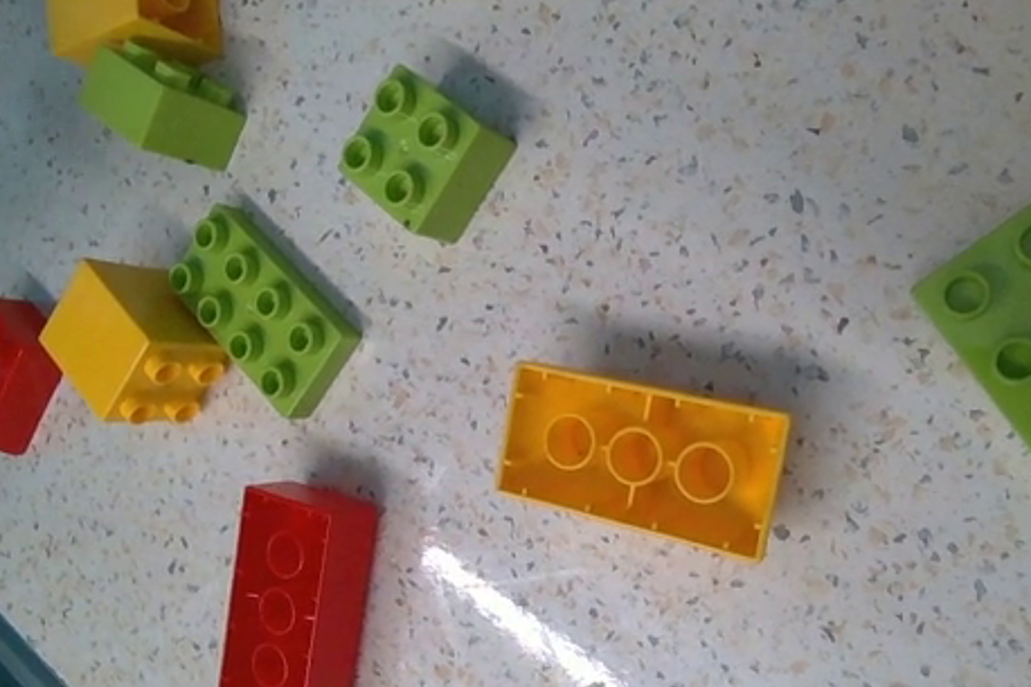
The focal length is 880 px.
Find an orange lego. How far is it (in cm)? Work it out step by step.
Pixel: (669, 462)
Opposite edges: (507, 434), (778, 488)
Size in the image = sqrt((778 - 507)^2 + (488 - 434)^2) = 276 px
True size: about 6.3 cm
Distance = focal length * true size / size in the image = 880 * 6.3 / 276 = 20.1 cm
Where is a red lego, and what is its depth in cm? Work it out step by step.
Pixel: (309, 539)
Opposite edges: (230, 601), (364, 619)
Size in the image = sqrt((364 - 230)^2 + (619 - 601)^2) = 135 px
True size: about 3.7 cm
Distance = focal length * true size / size in the image = 880 * 3.7 / 135 = 24.1 cm
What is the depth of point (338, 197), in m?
0.253
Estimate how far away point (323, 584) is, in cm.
23.2
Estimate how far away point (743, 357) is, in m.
0.203
